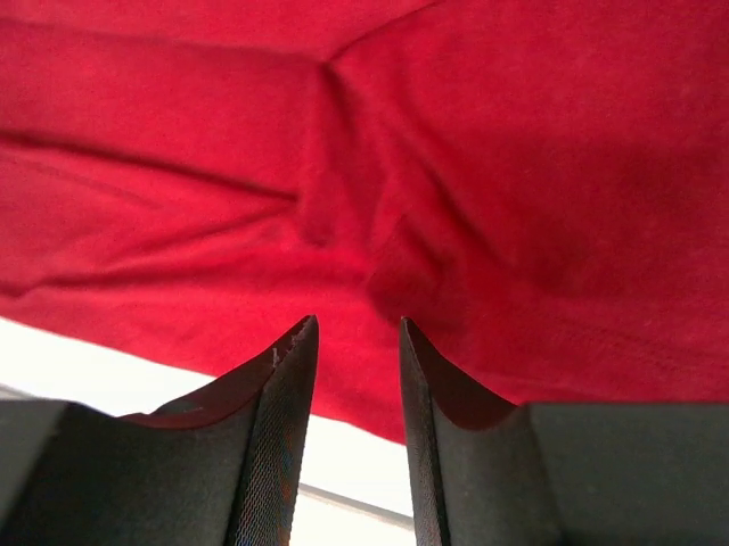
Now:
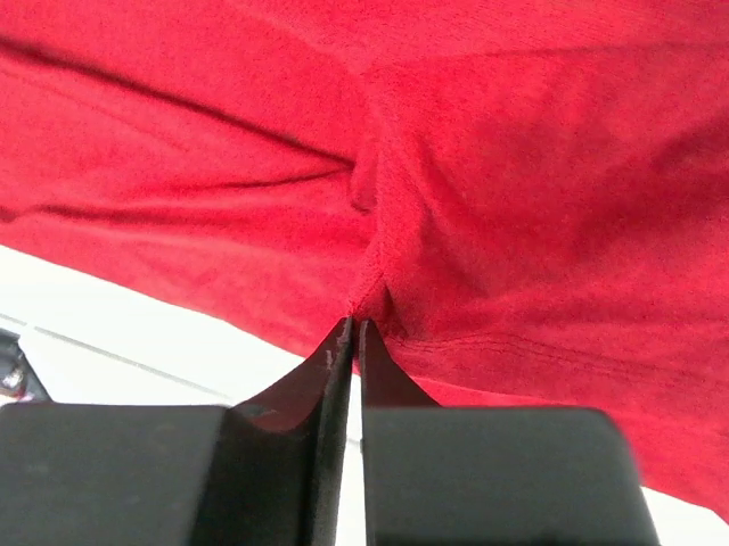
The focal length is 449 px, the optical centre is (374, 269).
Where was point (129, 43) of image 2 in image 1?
[99, 121]
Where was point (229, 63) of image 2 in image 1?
[184, 125]
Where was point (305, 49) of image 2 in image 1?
[246, 103]
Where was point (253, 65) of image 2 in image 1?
[204, 124]
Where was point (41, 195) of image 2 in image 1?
[40, 271]
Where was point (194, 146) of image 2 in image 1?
[162, 206]
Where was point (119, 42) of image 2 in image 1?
[91, 121]
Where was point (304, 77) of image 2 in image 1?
[250, 129]
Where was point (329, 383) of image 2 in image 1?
on the gripper
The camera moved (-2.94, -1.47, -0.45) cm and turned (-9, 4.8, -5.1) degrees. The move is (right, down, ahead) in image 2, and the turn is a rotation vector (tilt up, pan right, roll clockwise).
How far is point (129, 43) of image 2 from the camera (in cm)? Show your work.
In image 1: (99, 121)
Lens distortion: small
With the camera's turn undone = (99, 121) rotated by (9, -4.8, 5.1) degrees = (40, -4)
Shift in x = 40 - 129 = -89 px
Pixels from centre = 40 - 374 = -334 px
Depth = (focal length * move right - pixels from centre * move ahead) / shift = (449 * (-2.94) - (-334) * (-0.45)) / (-89) = (-1320.06 - 150.3) / (-89) = -1470.36 / (-89) = 16.5 cm
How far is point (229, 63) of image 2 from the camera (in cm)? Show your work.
In image 1: (184, 125)
Lens distortion: small
With the camera's turn undone = (184, 125) rotated by (9, -4.8, 5.1) degrees = (141, 14)
Shift in x = 141 - 229 = -88 px
Pixels from centre = 141 - 374 = -233 px
Depth = (focal length * move right - pixels from centre * move ahead) / shift = (449 * (-2.94) - (-233) * (-0.45)) / (-88) = (-1320.06 - 104.85) / (-88) = -1424.91 / (-88) = 16.2 cm
